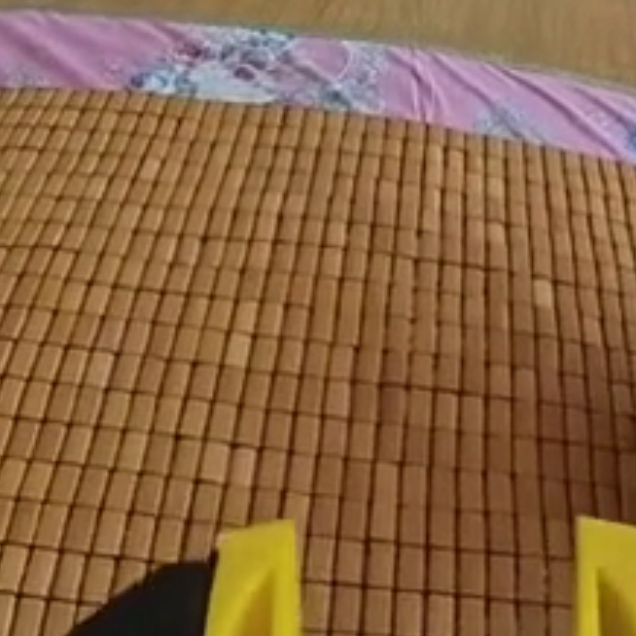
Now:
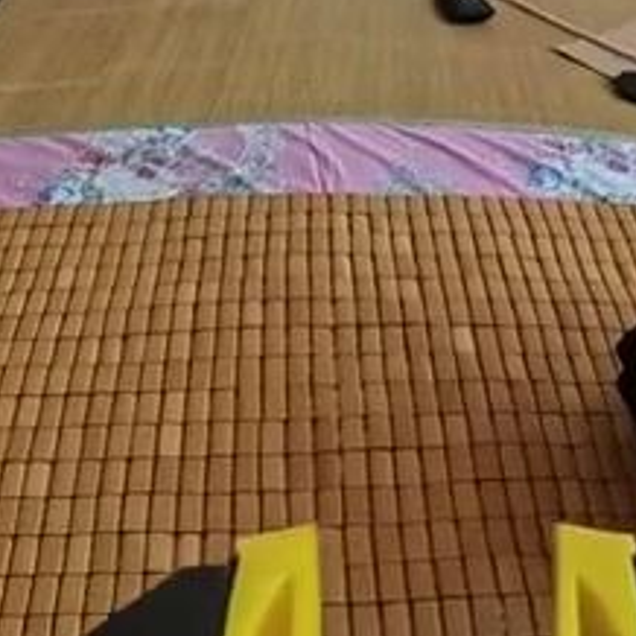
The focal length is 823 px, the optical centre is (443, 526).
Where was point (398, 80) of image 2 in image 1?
[510, 20]
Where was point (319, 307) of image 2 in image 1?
[404, 238]
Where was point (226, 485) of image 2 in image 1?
[289, 404]
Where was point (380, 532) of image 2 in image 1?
[437, 475]
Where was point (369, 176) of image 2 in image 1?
[469, 113]
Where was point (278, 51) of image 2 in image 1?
out of view
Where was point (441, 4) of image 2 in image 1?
out of view
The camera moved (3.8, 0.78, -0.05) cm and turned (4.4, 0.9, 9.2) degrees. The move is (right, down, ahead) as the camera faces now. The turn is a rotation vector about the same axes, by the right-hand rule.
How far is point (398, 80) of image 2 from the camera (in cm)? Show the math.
Same point in image 1: (510, 20)
Lens distortion: too large to triangulate
Estimated depth ≈ 121.8 cm
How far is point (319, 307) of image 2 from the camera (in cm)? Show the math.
Same point in image 1: (404, 238)
Lens distortion: too large to triangulate
Estimated depth ≈ 91.1 cm
